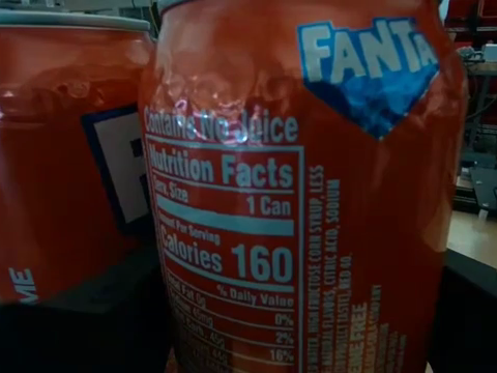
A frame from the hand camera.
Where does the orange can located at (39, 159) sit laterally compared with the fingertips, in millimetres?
65 millimetres to the left.
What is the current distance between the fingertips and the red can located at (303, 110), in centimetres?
Estimated at 6.7 centimetres.
